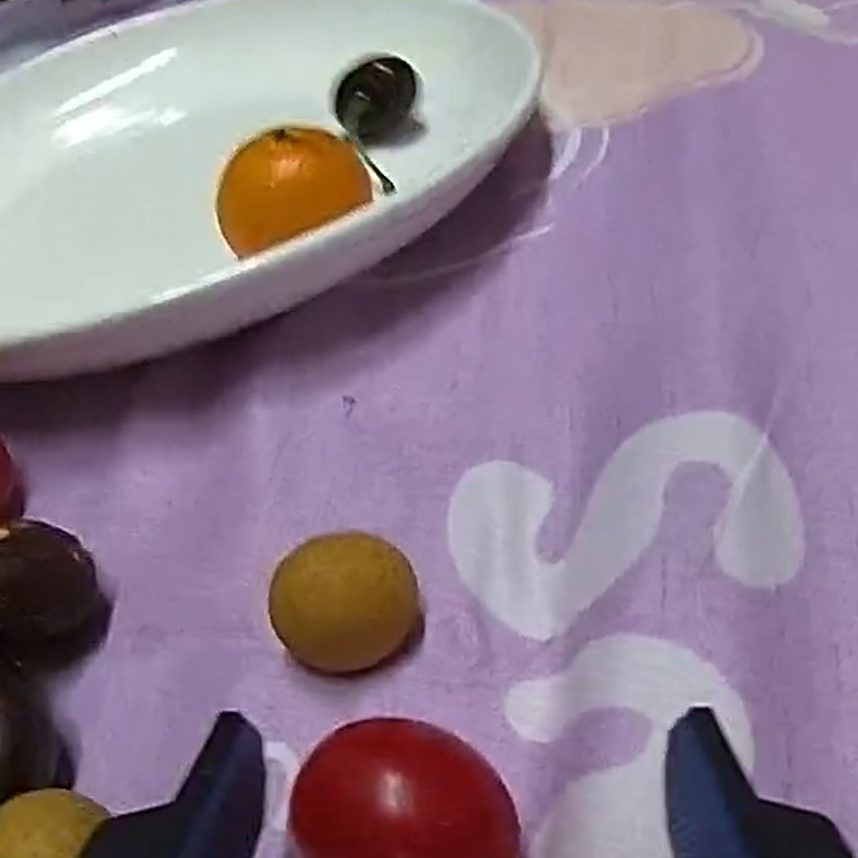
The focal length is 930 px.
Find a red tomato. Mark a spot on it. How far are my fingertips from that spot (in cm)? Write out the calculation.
Where the fingertips would meet: pixel (474, 751), depth ≈ 12.9 cm
Red tomato: pixel (408, 821), depth ≈ 11.6 cm
Forward = object depth - fingertip depth = 11.6 - 12.9 = -1.3 cm
Right of the fingertips ≈ -0.9 cm
Down from the fingertips ≈ 0.6 cm
Total distance = sqrt(forward^2 + right^2 + down^2) = sqrt((-1.3)^2 + (-0.9)^2 + 0.6^2) = 1.7 cm
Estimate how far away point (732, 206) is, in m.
0.244
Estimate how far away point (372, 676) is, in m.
0.159
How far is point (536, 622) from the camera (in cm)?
16.3
